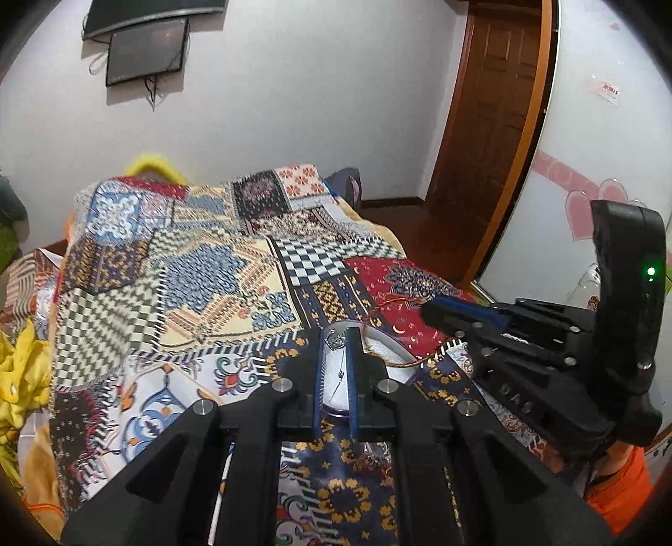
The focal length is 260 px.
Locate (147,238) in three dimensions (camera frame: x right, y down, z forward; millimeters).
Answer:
(-385, -66, 420)

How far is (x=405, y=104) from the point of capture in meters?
1.538

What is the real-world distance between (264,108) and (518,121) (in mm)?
1598

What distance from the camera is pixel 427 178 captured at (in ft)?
6.806

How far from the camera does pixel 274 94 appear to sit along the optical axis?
111.1 centimetres

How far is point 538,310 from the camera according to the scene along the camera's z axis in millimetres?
138

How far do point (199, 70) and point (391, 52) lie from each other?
1181 millimetres

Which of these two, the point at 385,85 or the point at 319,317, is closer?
the point at 319,317

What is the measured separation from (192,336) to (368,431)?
0.821 feet

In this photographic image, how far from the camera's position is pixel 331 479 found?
0.157m

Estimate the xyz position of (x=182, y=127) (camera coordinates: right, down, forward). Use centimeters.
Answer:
(-77.0, -71.6, 96.7)

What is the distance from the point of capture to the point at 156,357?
0.211 meters

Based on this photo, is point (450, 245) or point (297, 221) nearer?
point (297, 221)

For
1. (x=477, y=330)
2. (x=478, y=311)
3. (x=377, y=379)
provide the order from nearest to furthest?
1. (x=377, y=379)
2. (x=477, y=330)
3. (x=478, y=311)

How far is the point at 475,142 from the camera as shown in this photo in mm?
1554

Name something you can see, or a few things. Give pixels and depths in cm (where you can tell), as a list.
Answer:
- patchwork quilt [202,277]: 31.4 cm
- purple heart-shaped jewelry box [389,353]
- small silver pendant [335,338]: 24.0 cm
- wooden door [496,126]: 135.2 cm

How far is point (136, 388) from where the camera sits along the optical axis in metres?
0.162

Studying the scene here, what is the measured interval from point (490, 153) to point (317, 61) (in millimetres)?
1307
